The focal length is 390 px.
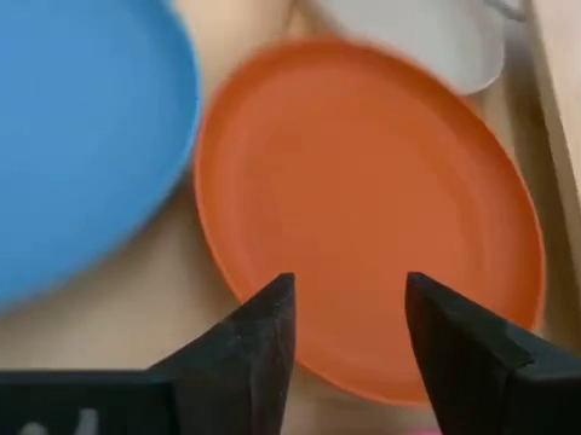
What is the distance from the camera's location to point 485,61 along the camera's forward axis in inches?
12.15

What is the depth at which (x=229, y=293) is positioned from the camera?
0.546 feet

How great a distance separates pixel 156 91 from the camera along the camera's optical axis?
0.17m

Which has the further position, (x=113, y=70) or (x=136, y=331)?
(x=113, y=70)

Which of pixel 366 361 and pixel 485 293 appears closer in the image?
pixel 366 361

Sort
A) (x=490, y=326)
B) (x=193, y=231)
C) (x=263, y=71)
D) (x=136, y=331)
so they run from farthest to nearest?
(x=263, y=71) → (x=193, y=231) → (x=136, y=331) → (x=490, y=326)

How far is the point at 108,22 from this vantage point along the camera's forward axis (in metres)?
0.18

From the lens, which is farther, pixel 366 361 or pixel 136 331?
pixel 366 361

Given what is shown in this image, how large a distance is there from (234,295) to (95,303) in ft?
0.17

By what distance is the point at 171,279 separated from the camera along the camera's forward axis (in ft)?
0.52

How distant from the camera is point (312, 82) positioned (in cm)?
21.9

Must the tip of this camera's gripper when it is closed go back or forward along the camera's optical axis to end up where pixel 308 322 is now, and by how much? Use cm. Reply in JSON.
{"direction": "forward", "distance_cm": 6.5}

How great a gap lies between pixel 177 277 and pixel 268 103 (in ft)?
0.33

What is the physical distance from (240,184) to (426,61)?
182 mm

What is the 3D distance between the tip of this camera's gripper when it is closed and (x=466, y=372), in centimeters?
4.2

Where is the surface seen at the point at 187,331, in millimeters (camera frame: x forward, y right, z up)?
(155, -40, -44)

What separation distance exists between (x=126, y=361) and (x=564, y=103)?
0.30 m

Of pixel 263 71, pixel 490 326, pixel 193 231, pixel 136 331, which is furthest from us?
pixel 263 71

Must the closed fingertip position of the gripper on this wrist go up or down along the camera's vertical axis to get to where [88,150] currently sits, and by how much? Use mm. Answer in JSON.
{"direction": "up", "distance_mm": 46}

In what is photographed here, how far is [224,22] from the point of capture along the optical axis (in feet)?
0.71

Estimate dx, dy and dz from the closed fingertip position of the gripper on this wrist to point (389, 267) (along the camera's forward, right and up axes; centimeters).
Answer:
(9.3, 3.3, -0.7)

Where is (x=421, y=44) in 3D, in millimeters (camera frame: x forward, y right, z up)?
(283, 97, 128)

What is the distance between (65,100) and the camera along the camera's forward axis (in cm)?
16.8

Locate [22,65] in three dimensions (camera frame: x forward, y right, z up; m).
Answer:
(0.166, -0.108, 0.061)

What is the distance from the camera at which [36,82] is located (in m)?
0.17

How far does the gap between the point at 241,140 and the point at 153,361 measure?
0.341 ft

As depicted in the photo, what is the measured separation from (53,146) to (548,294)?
281 mm
